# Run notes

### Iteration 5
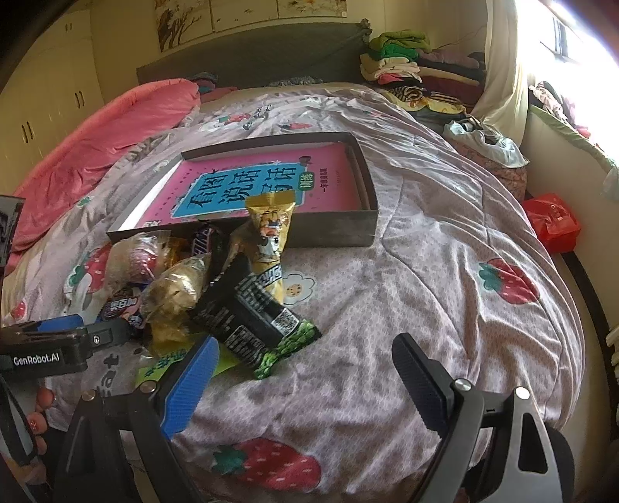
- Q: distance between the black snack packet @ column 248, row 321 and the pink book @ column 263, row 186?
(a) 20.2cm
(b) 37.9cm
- (a) 20.2cm
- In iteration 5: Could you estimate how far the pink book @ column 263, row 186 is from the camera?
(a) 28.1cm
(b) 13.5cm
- (a) 28.1cm
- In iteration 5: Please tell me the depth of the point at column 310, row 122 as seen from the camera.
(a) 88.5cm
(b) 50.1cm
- (b) 50.1cm

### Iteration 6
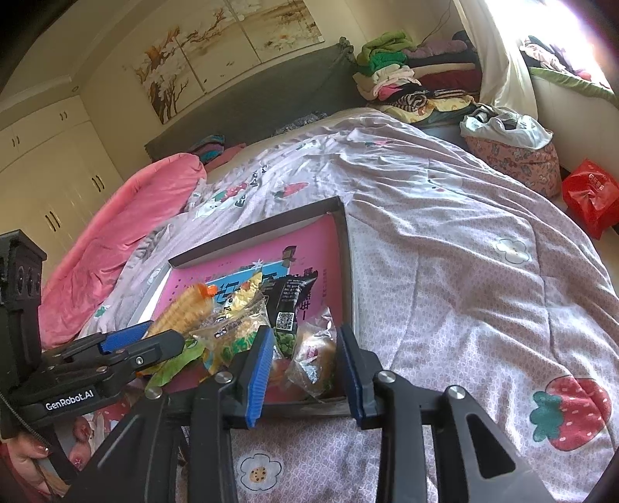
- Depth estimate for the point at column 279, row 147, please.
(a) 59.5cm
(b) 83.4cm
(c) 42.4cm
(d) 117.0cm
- (b) 83.4cm
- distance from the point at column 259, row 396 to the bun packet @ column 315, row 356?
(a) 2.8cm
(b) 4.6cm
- (b) 4.6cm
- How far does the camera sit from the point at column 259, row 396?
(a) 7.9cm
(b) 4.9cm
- (a) 7.9cm
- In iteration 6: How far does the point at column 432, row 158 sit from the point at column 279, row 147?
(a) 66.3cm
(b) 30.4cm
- (a) 66.3cm
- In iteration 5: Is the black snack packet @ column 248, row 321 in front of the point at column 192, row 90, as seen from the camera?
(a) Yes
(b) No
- (a) Yes
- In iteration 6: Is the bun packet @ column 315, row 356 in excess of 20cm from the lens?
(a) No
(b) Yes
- (a) No
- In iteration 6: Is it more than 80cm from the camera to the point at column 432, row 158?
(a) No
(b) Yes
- (a) No
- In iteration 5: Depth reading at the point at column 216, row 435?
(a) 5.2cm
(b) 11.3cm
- (b) 11.3cm
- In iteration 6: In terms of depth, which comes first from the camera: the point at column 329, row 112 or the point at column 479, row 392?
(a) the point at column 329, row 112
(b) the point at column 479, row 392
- (b) the point at column 479, row 392
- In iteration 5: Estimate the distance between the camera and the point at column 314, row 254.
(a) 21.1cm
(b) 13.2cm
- (a) 21.1cm
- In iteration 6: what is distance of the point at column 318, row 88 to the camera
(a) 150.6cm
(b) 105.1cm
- (a) 150.6cm
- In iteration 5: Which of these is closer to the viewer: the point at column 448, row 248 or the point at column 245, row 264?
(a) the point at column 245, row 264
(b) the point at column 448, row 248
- (a) the point at column 245, row 264
